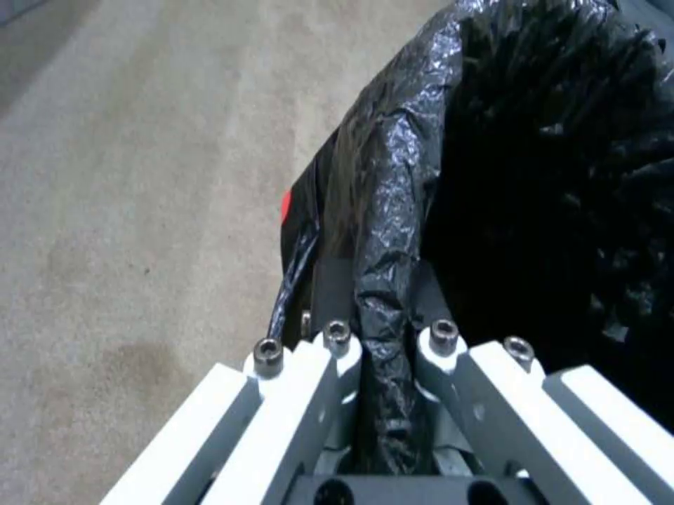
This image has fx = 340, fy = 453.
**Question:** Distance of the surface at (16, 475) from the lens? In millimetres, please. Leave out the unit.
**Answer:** 346

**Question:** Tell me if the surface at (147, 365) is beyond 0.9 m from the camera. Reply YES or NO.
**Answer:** NO

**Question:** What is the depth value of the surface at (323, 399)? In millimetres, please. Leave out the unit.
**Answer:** 79

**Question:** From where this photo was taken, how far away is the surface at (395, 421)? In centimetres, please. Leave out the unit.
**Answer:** 8.9

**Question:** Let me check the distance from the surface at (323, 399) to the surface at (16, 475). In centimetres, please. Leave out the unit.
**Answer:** 44.4

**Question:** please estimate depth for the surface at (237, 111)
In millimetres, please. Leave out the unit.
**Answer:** 713

